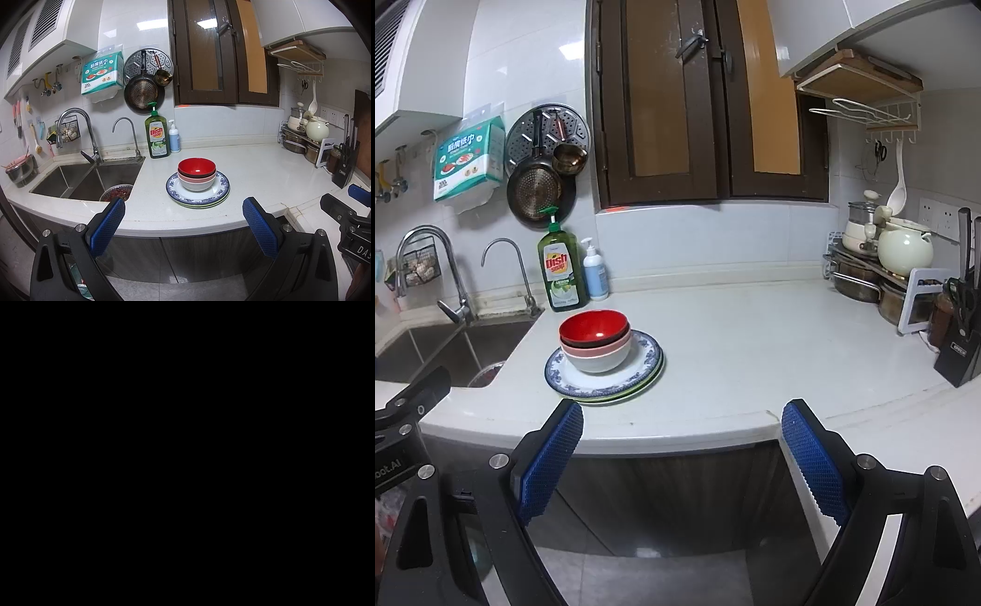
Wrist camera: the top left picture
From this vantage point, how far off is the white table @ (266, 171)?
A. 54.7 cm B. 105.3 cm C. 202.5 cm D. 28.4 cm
A
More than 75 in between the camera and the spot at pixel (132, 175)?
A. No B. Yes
A
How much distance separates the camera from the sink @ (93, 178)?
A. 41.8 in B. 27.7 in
B
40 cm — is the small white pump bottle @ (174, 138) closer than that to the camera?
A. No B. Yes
A
